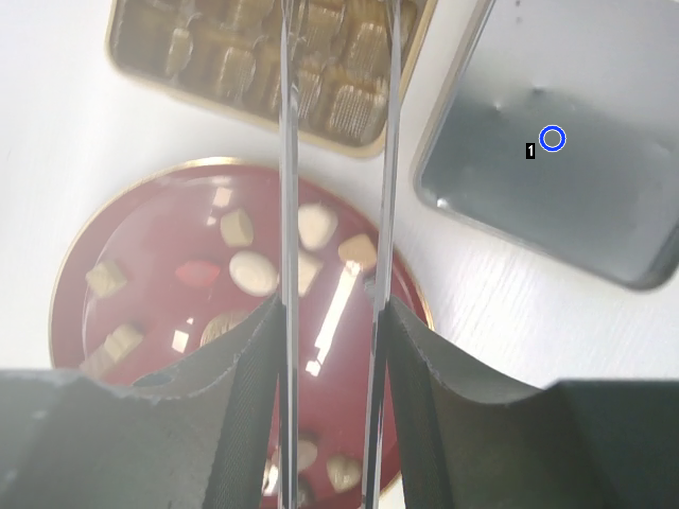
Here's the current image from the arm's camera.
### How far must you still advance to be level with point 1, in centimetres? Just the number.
15.8

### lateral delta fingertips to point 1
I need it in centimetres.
right by 14.5

